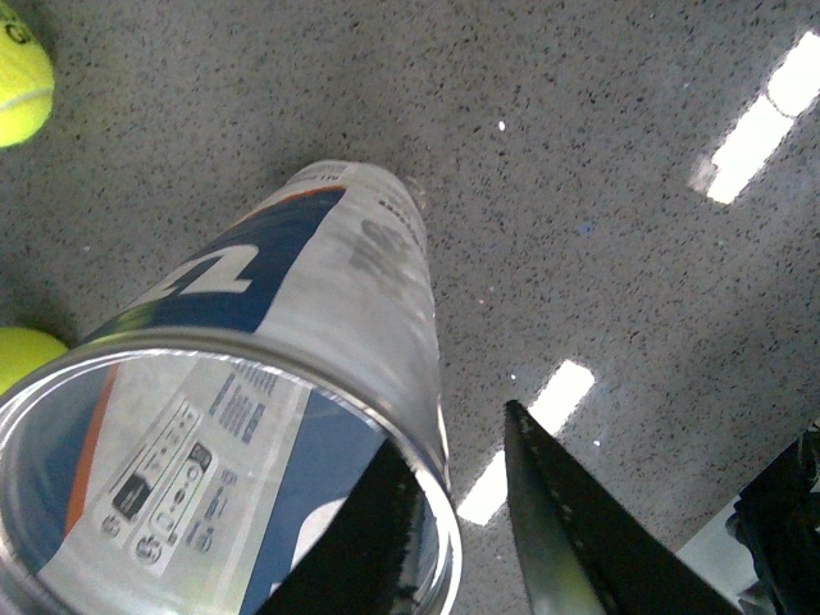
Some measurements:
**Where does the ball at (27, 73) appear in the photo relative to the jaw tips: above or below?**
The ball at (27, 73) appears above the jaw tips in the photo.

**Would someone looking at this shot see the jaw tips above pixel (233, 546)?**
Yes.

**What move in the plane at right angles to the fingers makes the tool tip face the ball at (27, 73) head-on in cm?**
That's 17 cm to the left and 5 cm up.

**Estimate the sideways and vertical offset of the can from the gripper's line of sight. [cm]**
About 7 cm to the left and 4 cm down.

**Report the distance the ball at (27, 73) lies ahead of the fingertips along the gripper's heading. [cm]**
17 cm or so.

